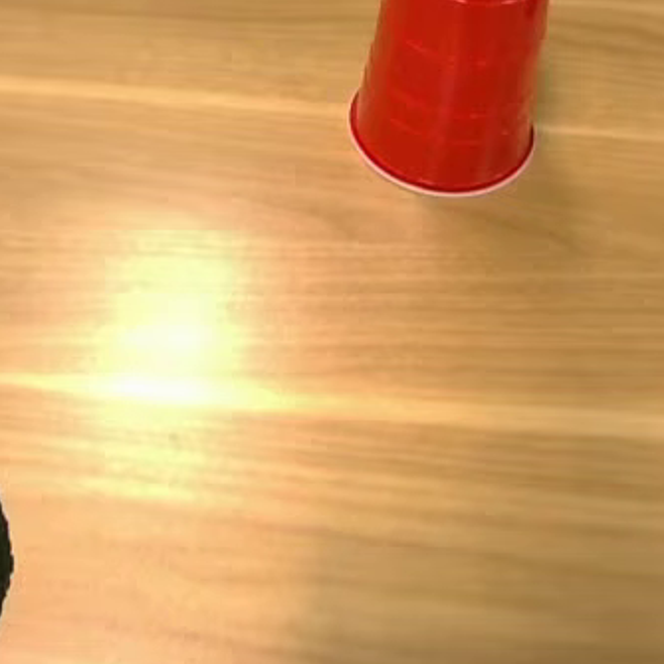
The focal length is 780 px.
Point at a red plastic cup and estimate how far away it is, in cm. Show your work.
Pixel: (441, 111)
Endpoints: (378, 30), (537, 48)
Size in the image = sqrt((537 - 378)**2 + (48 - 30)**2) = 160 px
Real size ~ 6.9 cm
Distance = focal length * real size / size in the image = 780 * 6.9 / 160 = 33.6 cm
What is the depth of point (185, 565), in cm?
27.0
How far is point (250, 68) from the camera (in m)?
0.417
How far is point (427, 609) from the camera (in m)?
0.267
